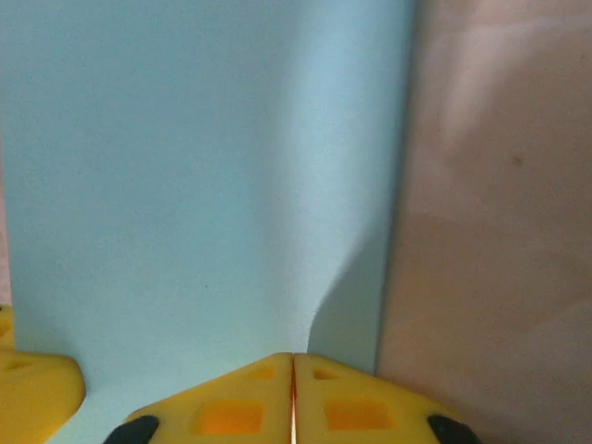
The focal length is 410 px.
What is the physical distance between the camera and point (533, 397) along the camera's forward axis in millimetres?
64

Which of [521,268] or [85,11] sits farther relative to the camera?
[85,11]

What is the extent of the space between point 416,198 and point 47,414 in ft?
0.35

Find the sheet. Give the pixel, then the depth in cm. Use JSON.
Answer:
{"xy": [189, 155], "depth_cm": 9.8}

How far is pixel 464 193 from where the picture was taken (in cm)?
6.4

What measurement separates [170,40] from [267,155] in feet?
0.12

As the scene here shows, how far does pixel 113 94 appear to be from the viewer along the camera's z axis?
0.337 feet

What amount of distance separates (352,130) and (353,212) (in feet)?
0.05

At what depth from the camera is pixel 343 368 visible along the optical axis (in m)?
0.08

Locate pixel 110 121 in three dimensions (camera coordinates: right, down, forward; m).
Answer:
(-0.048, -0.026, 0.105)

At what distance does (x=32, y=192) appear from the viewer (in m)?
0.12

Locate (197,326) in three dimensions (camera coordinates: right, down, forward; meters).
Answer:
(-0.026, 0.027, 0.106)

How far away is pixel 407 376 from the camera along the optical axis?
0.257ft

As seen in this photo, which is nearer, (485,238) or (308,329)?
(485,238)

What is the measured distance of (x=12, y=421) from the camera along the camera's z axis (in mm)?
97

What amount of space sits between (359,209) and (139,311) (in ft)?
0.23

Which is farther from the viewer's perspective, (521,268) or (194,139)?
(194,139)

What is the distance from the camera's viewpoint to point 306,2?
73mm
